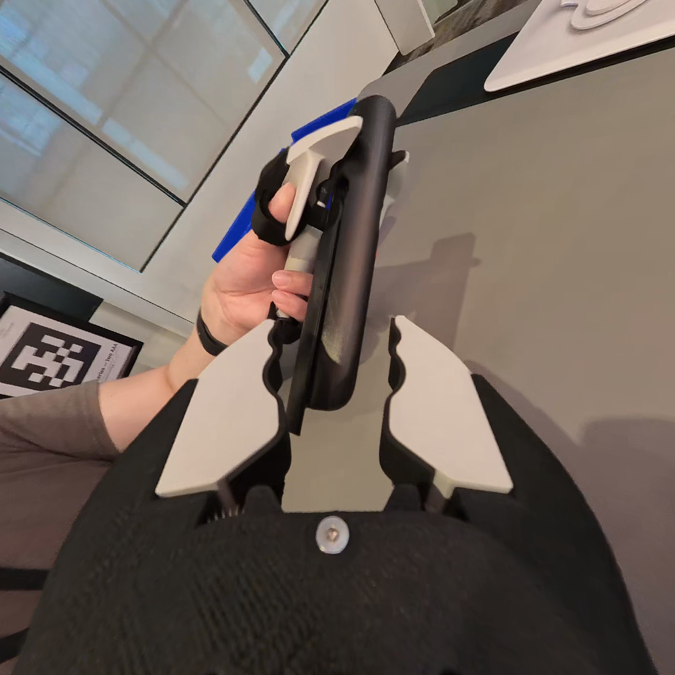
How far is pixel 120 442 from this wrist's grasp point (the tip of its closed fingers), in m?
0.367

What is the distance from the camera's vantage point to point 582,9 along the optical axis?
29.7cm

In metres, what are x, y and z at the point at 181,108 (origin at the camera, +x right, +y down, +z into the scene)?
(-1.234, -1.810, 2.241)

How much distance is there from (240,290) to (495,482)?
0.707ft

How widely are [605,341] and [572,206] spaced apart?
0.118m

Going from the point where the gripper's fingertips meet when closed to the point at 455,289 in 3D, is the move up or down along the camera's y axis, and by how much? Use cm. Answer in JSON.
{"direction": "up", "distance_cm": 3.7}

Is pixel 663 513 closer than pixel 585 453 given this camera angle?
Yes

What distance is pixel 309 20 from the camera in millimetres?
2411

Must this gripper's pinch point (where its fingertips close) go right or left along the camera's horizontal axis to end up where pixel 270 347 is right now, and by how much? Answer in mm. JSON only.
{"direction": "left", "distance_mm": 24}

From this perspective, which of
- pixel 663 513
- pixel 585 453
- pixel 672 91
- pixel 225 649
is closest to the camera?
pixel 225 649

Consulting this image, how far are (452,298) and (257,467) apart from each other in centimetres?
23.7

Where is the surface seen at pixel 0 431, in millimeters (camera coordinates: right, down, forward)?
(-351, 98, 295)

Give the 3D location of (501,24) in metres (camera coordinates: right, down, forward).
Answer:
(0.235, -0.447, 0.405)

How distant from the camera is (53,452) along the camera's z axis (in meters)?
0.320

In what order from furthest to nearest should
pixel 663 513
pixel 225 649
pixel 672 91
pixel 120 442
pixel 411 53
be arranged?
pixel 411 53 → pixel 120 442 → pixel 672 91 → pixel 663 513 → pixel 225 649

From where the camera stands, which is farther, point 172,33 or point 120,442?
point 172,33

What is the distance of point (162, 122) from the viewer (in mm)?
2215

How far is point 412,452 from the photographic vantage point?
0.225ft

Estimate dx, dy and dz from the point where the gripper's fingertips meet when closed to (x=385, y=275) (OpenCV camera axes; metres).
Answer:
(0.058, -0.067, 0.189)

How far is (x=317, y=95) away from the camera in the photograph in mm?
2587

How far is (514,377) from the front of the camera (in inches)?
7.72

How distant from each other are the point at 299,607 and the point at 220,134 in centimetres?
313.0

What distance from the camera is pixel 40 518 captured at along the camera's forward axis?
10.25 inches

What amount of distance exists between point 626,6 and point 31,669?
20.39 inches

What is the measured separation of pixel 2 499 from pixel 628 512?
459mm

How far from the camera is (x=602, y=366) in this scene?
0.168m

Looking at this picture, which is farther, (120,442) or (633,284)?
(120,442)
